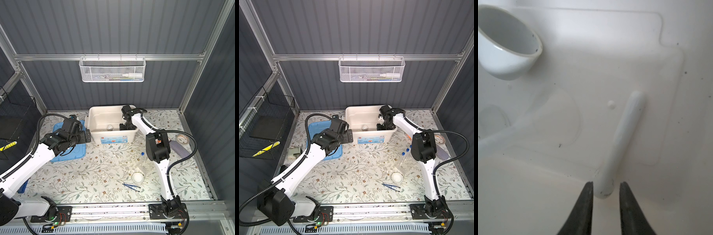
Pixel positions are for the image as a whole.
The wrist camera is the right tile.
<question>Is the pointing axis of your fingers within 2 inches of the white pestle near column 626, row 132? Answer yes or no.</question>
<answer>yes</answer>
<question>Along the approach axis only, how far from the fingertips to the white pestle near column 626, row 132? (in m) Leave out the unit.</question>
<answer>0.041</answer>
